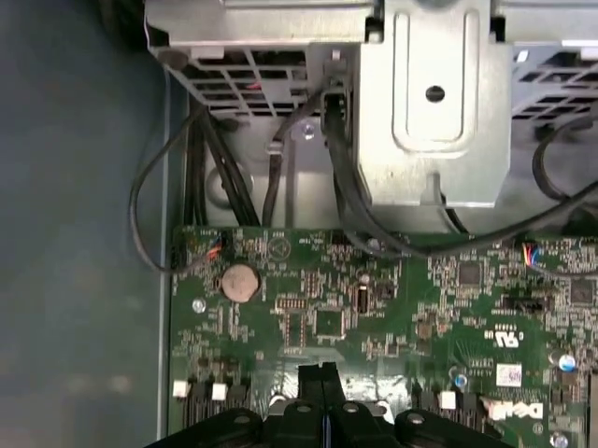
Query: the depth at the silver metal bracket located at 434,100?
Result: It's about 4.7 in away.
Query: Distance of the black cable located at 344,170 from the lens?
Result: 5.2 in or so.
